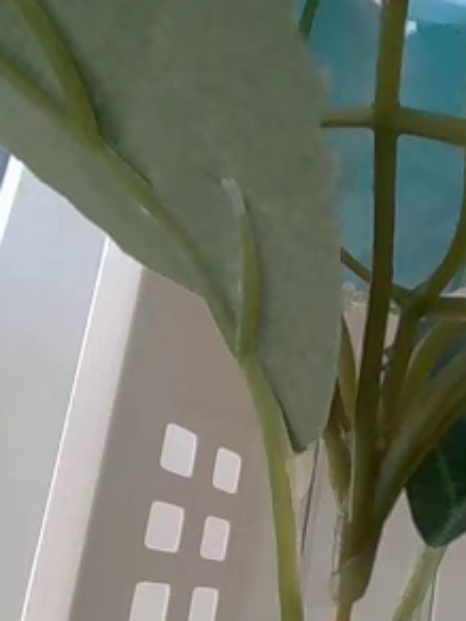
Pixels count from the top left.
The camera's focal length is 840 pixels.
Compute the depth of the white perforated panel at <115, 588> in camera coordinates.
approx. 24.5 centimeters

distance from camera to pixel <90, 375>?
approx. 25.0 centimeters

Can you estimate how far the white perforated panel at <115, 588> is from pixel <160, 390>?
approx. 6.1 centimeters

Estimate the distance from the camera to pixel <190, 600>.
approx. 28.5 centimeters

